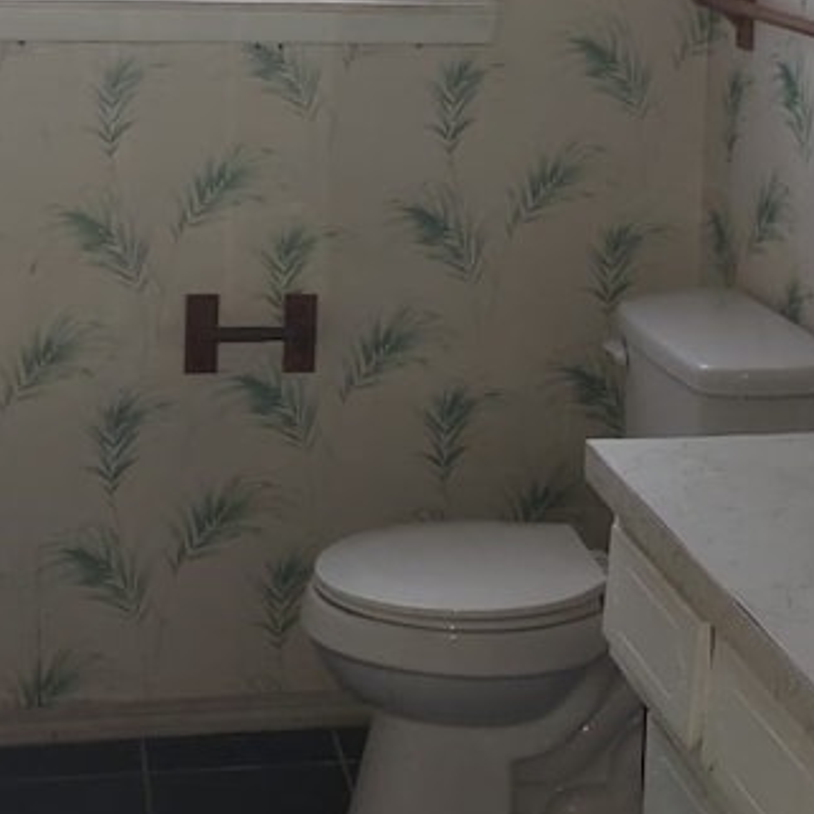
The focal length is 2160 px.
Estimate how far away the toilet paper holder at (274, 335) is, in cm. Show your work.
Opposite edges: (183, 334), (318, 333)
Physical span ~ 20.0 cm
Span in the image = sqrt((318 - 183)**2 + (334 - 333)**2) = 135 px
Distance from the camera = focal length * physical span / span in the image = 2160 * 20.0 / 135 = 320.0 cm
